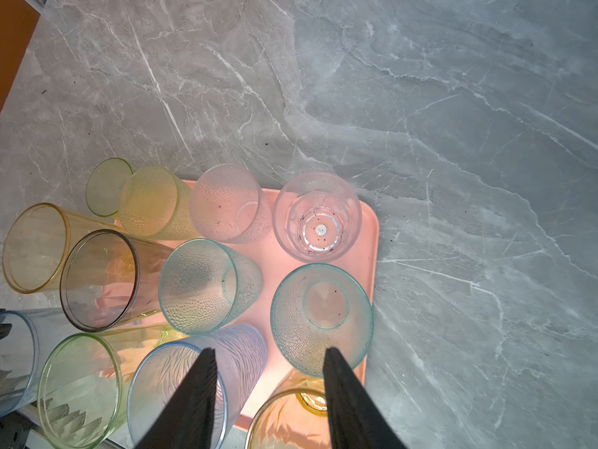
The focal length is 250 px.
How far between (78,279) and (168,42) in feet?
1.367

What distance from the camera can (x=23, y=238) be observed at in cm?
23.2

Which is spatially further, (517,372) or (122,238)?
(517,372)

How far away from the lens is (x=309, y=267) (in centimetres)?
20.8

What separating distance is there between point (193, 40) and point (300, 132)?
26.7 centimetres

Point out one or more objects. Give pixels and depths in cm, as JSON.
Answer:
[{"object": "teal tumbler", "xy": [319, 315], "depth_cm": 20.5}, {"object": "small green tumbler", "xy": [105, 187], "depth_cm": 30.0}, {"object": "ribbed blue tumbler", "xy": [161, 373], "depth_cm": 19.0}]

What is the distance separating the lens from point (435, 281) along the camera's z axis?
0.303m

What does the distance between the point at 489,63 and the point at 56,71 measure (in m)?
0.753

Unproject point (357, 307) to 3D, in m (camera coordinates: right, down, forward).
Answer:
(0.043, 0.059, 0.199)

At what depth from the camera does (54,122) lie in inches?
17.28

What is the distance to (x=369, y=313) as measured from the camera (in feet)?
0.642

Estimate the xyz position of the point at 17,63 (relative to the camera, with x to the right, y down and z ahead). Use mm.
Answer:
(-664, -354, 521)

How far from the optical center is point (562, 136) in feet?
1.024

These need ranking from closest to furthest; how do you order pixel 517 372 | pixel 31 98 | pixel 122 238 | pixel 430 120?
pixel 122 238 → pixel 517 372 → pixel 430 120 → pixel 31 98

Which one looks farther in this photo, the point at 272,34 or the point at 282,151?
the point at 272,34

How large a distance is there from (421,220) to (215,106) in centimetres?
33.6

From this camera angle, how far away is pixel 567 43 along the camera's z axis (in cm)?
33.0

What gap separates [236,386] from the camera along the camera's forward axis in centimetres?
19.5
